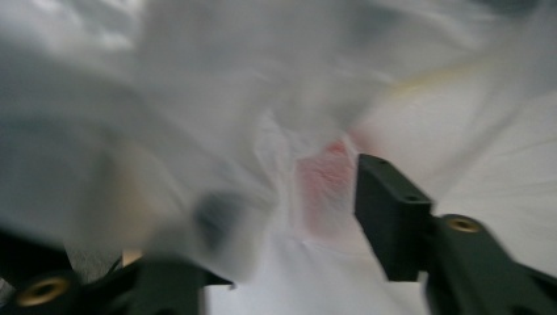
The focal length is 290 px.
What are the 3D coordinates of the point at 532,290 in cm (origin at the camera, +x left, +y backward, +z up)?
(-5.0, -5.6, -2.6)

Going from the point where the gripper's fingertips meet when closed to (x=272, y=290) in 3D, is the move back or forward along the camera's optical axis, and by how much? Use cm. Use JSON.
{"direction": "forward", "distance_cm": 9.2}

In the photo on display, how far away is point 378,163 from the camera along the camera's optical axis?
0.112m

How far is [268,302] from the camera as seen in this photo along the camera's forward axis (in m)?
0.202

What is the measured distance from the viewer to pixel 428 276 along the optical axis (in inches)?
3.09

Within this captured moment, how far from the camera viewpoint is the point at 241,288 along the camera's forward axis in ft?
0.646

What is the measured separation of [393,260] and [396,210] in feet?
0.051

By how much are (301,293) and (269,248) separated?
0.039m

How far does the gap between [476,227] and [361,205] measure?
0.147ft

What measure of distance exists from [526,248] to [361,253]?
12.1 cm

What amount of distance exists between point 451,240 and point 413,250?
14 millimetres

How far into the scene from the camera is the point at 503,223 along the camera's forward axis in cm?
22.6

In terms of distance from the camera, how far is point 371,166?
4.28 inches

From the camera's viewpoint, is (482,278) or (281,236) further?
(281,236)

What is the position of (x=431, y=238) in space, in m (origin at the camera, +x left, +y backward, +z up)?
(-0.042, -0.078, -0.022)

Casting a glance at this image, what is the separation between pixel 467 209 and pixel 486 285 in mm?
215

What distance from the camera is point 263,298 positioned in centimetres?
20.3

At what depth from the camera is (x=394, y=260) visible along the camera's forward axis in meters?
0.084

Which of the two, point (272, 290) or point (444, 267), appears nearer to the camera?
point (444, 267)

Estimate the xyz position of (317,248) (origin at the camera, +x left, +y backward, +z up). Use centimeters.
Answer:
(-2.9, -20.7, -6.7)

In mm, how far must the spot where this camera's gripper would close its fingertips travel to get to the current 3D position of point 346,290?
133

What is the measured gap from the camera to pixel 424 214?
0.079 metres

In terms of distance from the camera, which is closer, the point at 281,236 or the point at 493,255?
the point at 493,255

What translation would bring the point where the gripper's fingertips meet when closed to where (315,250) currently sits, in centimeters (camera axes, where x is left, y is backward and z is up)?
(-1.9, -9.5, -6.1)
